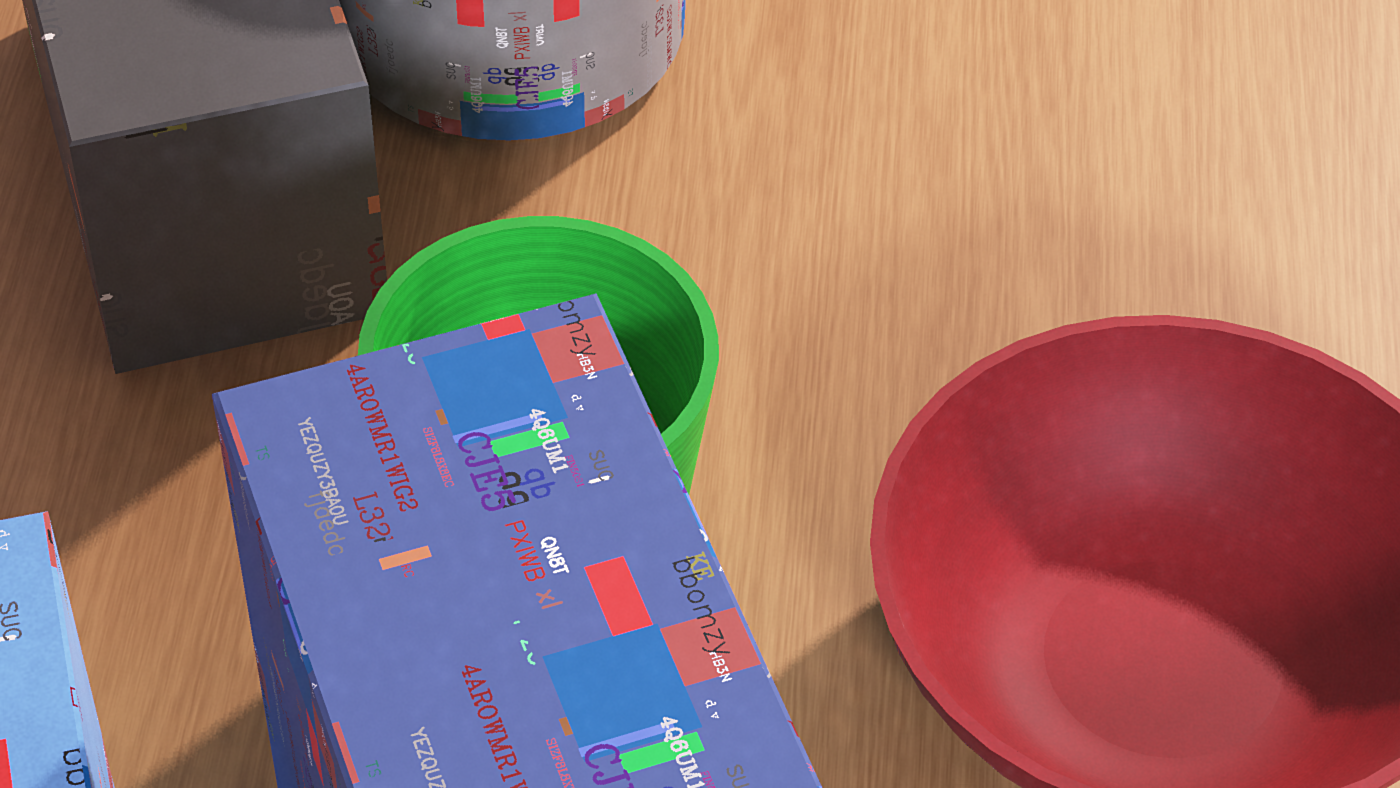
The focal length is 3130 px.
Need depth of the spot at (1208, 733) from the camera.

26.4 in

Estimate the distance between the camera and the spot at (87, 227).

27.4 in

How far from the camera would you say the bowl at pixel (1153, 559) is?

27.5 in

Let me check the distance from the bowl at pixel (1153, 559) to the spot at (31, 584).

11.5 in

